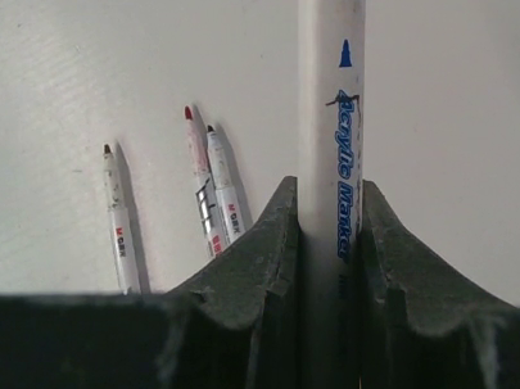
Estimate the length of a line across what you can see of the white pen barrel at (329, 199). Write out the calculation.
True span ≈ 1.1 cm
Edge pixels: (298, 199), (360, 200)
Apparent span = √((360 - 298)² + (200 - 199)²) = 62 px
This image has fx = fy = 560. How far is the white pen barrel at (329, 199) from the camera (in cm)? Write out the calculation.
Depth = focal length × true span / apparent span = 560 × 1.1 / 62 = 9.9 cm
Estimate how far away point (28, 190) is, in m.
0.295
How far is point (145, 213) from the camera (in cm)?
29.1
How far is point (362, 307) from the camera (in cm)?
9.8
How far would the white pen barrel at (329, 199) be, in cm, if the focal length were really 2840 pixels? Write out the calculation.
Depth = focal length × true span / apparent span = 2840 × 1.1 / 62 = 50.4 cm
